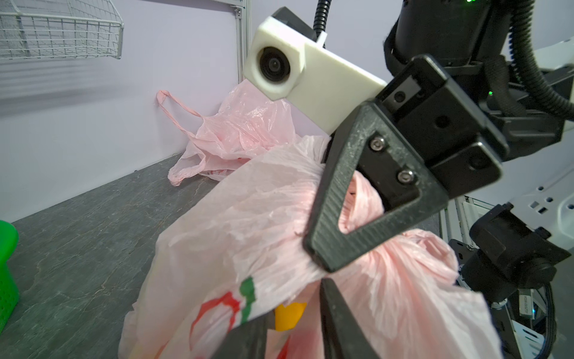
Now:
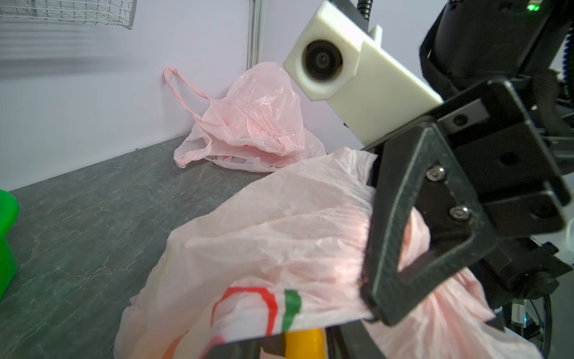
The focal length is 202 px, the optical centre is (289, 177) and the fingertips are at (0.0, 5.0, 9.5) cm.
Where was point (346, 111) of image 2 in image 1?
[306, 106]
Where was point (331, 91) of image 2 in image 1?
[286, 89]
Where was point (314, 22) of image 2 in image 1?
[258, 33]
